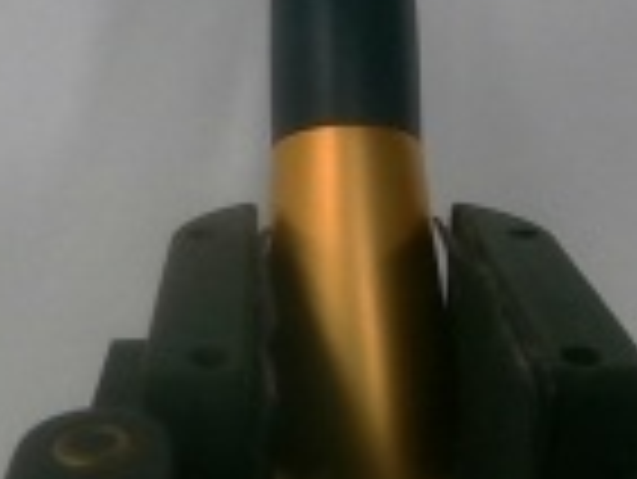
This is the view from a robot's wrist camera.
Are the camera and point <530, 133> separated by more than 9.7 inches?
no
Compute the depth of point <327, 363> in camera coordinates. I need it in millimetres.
Point <327, 363> sits 88 millimetres from the camera.
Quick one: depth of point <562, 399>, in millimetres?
Looking through the camera, point <562, 399> is about 73 millimetres away.
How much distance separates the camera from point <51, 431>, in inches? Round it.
The range from the camera to point <51, 431> is 3 inches.
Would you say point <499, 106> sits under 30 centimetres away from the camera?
yes
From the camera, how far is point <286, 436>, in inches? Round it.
From the viewpoint of this photo, point <286, 436> is 4 inches away.
